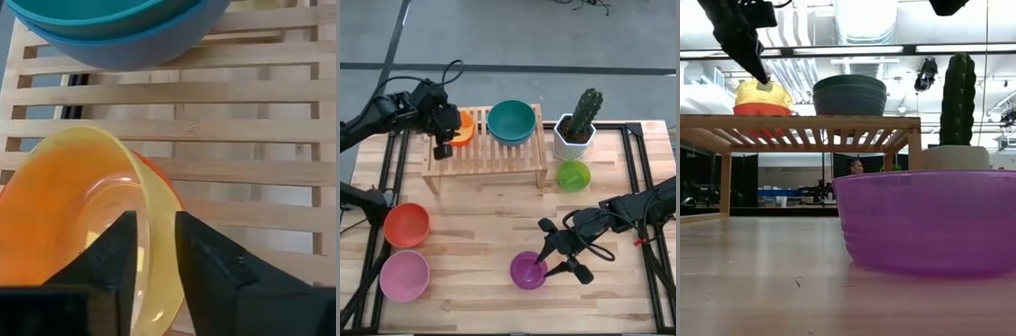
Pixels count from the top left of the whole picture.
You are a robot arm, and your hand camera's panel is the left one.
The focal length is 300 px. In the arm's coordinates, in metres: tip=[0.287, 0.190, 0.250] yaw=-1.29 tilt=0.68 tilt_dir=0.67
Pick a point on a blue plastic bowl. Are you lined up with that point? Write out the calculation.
Blue plastic bowl: at (135, 51)
Spot straight below the gripper: (186, 237)
Offset right in the picture ~ -0.013 m
Offset up in the picture ~ 0.090 m
Picture right, in the arm's axes = (cos(yaw), sin(yaw)) = (cos(-1.29), sin(-1.29)) = (0.277, -0.961)
Picture up, in the arm's axes = (-sin(yaw), cos(yaw)) = (0.961, 0.277)
Move = offset right * picture right + offset up * picture up = -0.013 * (0.277, -0.961) + 0.090 * (0.961, 0.277) = (0.083, 0.037) m
Goal = tip + move = (0.287, 0.190) + (0.083, 0.037) = (0.370, 0.227) m
Length of the move = sqrt(0.083**2 + 0.037**2) = 0.091 m
Lined up (within 0.02 m)? 0.091 >= 0.02, so no
